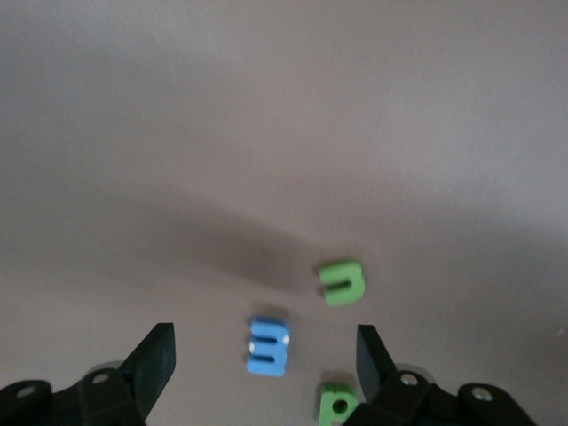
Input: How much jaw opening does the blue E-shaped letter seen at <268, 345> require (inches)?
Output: I'd estimate 0.9 in.
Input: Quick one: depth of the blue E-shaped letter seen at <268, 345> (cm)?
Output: It's 21.1 cm away.
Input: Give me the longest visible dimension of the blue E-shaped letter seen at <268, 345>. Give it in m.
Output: Approximately 0.037 m.
